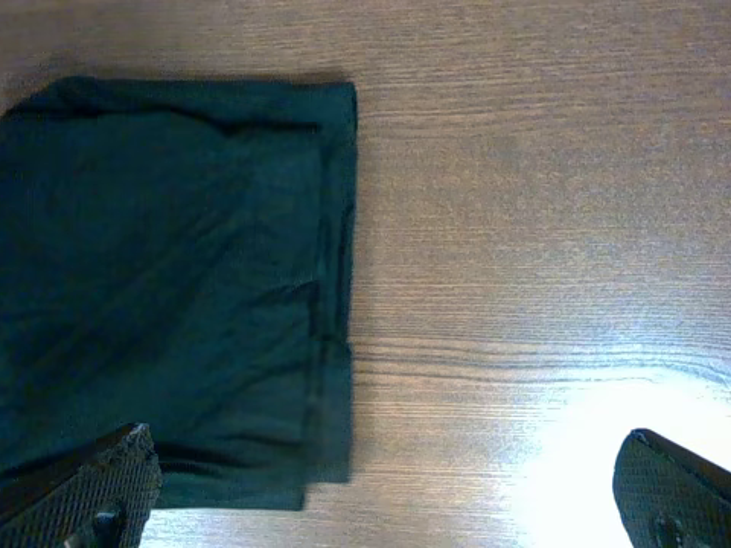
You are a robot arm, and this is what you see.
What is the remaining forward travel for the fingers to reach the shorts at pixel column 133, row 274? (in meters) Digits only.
0.260
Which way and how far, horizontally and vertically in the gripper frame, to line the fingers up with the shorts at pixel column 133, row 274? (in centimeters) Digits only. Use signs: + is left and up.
[19.0, -8.3]
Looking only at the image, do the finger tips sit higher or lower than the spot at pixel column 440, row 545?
higher
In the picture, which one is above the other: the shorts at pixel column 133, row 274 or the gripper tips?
the shorts at pixel column 133, row 274
